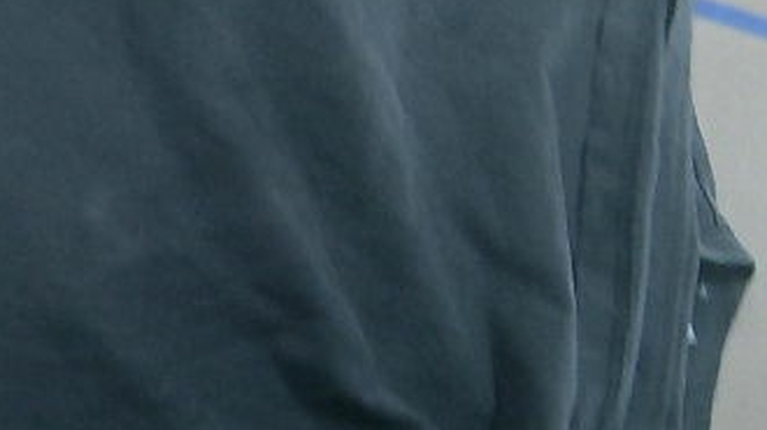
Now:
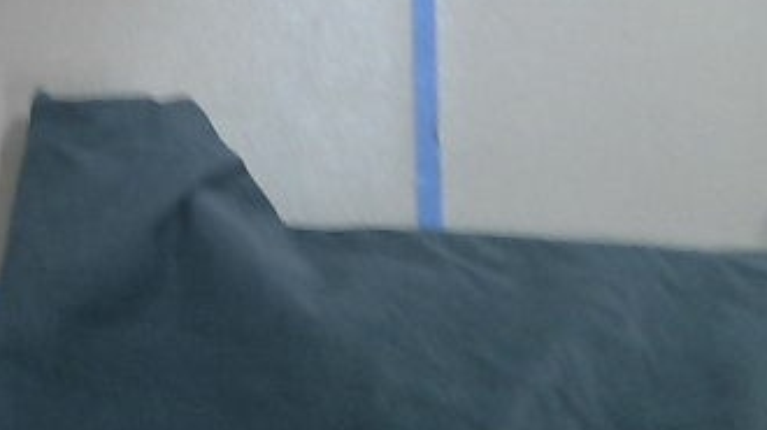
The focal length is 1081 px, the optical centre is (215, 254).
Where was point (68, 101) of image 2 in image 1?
out of view
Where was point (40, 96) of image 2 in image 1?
out of view
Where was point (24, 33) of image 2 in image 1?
out of view
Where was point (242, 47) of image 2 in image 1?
out of view
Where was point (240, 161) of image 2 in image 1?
out of view
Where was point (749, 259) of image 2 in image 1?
out of view
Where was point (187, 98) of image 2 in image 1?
out of view
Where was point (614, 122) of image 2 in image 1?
out of view
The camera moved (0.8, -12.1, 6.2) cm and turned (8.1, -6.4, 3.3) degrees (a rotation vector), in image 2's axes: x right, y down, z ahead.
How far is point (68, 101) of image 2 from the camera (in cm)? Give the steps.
In image 1: out of view, so can't triangulate
Depth by eye ~ 34.3 cm
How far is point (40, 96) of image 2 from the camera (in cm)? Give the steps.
In image 1: out of view, so can't triangulate
Depth by eye ~ 34.1 cm
